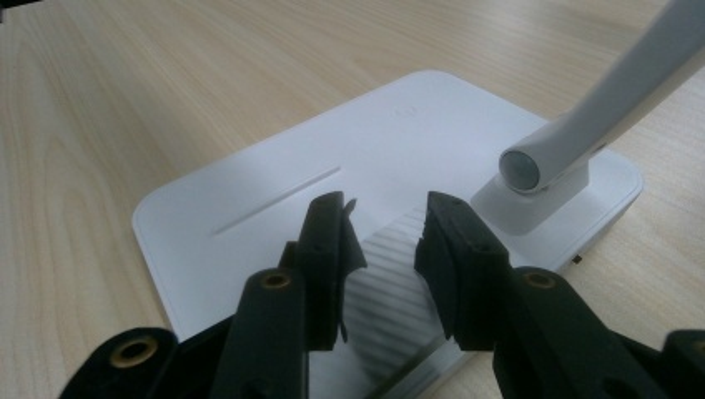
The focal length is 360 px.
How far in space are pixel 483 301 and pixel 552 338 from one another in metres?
0.02

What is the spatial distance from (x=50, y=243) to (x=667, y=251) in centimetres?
24.5

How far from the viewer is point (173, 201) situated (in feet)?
0.47

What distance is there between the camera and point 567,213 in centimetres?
12.5

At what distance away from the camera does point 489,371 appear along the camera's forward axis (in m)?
0.10

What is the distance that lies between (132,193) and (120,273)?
1.73 inches

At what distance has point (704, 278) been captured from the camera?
5.08 inches

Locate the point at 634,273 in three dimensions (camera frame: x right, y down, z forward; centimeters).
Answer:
(10.3, 2.7, 13.1)

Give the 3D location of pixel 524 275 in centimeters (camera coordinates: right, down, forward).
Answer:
(3.3, 1.5, 6.9)

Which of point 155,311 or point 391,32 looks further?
point 391,32

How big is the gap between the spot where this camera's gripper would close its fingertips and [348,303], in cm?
2.7

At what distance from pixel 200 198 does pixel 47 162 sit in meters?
0.11

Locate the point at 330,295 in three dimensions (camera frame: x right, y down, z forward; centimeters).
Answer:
(-0.4, 1.9, 7.1)

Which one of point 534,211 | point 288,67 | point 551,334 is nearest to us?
point 551,334

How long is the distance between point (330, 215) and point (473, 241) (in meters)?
0.03

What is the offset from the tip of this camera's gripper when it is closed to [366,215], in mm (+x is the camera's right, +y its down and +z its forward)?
(-3, -1, 20)

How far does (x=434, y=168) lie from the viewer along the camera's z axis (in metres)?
0.15

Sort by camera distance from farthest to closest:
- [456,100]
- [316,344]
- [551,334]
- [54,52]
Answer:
[54,52], [456,100], [316,344], [551,334]

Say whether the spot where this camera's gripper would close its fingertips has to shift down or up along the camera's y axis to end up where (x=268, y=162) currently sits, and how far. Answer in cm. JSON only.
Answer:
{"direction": "up", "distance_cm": 2.3}

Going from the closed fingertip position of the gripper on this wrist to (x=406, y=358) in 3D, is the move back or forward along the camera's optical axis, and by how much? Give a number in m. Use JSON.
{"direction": "back", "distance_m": 0.019}

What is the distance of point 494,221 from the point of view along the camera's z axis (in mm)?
124

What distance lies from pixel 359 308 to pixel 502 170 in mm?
62

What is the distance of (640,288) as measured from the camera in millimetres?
127

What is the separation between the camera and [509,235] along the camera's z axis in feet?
0.40

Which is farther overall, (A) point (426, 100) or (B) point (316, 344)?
(A) point (426, 100)

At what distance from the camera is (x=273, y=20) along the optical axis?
290 millimetres

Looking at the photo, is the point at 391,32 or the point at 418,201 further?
the point at 391,32
